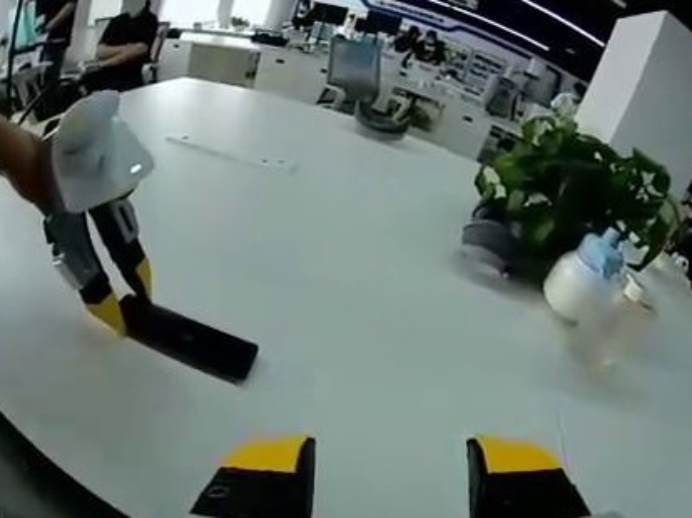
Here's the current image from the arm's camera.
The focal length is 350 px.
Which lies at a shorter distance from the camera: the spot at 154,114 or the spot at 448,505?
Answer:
the spot at 448,505
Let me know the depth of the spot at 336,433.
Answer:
roughly 26.3 cm
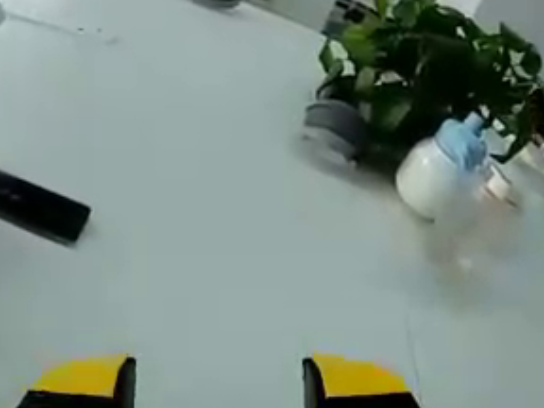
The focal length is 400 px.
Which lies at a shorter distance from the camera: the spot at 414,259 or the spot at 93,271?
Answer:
the spot at 93,271
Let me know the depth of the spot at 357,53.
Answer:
roughly 58.1 cm
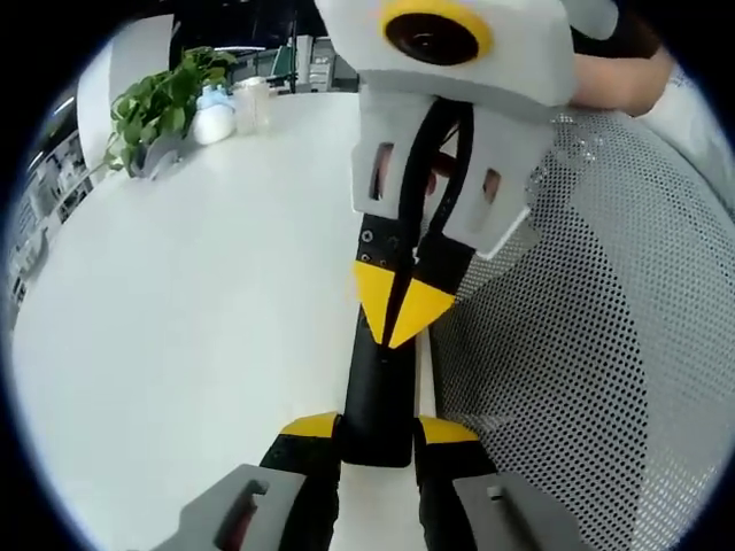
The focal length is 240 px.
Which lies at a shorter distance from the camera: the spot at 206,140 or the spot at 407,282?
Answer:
the spot at 407,282
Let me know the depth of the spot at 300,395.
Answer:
roughly 13.0 cm
